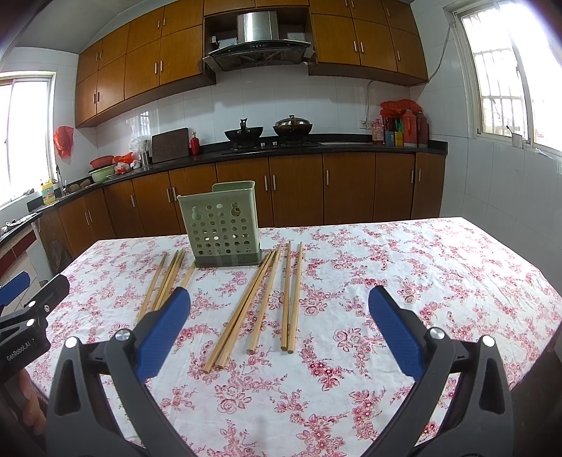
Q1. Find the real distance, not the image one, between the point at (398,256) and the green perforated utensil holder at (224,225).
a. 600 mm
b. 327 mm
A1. b.

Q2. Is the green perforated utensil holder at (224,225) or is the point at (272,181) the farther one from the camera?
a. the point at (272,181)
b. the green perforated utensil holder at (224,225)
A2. a.

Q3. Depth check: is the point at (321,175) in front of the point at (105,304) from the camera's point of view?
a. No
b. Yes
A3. a.

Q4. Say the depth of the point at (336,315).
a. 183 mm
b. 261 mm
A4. b.

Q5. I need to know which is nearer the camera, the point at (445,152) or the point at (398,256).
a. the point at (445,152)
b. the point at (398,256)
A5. b.

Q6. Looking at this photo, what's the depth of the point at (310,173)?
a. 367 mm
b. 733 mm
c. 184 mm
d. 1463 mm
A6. d.

